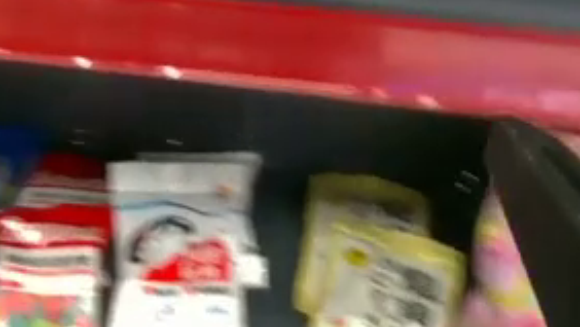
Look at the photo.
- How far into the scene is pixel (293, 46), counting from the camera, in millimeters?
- The camera is 324 mm from pixel (293, 46).
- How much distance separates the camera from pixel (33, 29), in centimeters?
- Approximately 32.0 cm.
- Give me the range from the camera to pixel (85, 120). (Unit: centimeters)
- About 79.7 cm from the camera.
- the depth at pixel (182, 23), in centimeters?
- 32.0 cm.
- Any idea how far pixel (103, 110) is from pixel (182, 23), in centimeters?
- My estimate is 49.7 cm.
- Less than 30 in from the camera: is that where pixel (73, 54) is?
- Yes.
